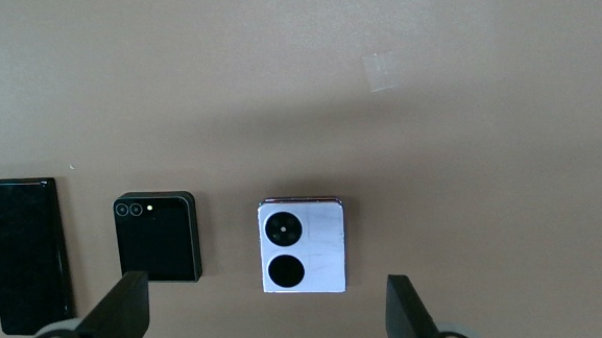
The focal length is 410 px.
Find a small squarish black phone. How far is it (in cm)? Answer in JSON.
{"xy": [159, 236], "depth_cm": 36.3}
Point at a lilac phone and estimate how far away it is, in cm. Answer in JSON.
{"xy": [304, 246], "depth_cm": 35.1}
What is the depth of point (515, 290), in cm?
35.6
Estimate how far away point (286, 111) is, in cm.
34.8
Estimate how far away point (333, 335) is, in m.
0.38
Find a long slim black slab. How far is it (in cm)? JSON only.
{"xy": [25, 254], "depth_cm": 38.4}
